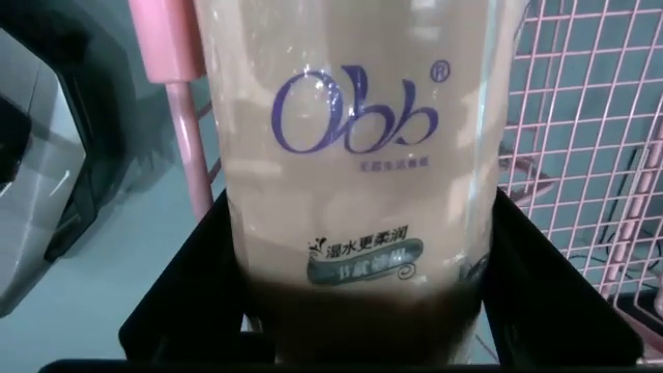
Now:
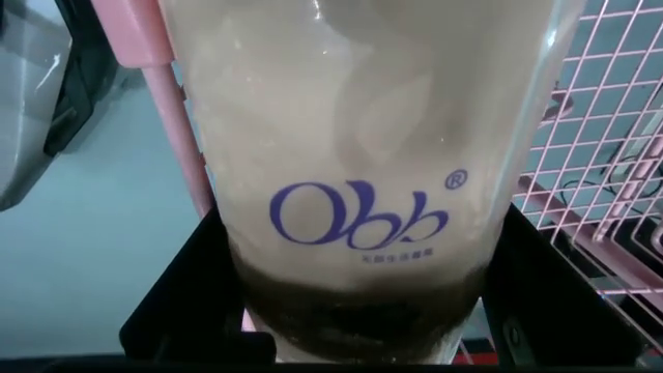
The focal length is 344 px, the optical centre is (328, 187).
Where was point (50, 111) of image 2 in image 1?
[56, 219]
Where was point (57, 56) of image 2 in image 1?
[69, 171]
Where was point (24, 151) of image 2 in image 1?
[25, 259]
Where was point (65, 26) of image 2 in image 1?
[81, 144]
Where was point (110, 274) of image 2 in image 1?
out of view
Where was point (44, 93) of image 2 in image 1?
[53, 202]
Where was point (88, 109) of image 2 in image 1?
[92, 214]
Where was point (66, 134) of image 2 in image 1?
[69, 239]
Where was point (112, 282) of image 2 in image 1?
out of view
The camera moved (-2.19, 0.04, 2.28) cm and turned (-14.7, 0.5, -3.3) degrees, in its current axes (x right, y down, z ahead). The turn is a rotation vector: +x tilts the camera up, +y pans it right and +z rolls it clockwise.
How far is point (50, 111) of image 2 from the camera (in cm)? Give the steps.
Match in image 1: (56, 219)
Lens distortion: small
Without the rotation = (56, 219) rotated by (14.7, -0.5, 3.3) degrees = (48, 114)
Parallax in y = 114 - 111 = 3 px, too small to triangulate
Depth: about 60.5 cm
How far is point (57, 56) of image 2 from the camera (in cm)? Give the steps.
Match in image 1: (69, 171)
Lens distortion: small
Without the rotation = (69, 171) rotated by (14.7, -0.5, 3.3) degrees = (54, 63)
Parallax in y = 63 - 56 = 7 px, too small to triangulate
Depth: about 54.4 cm
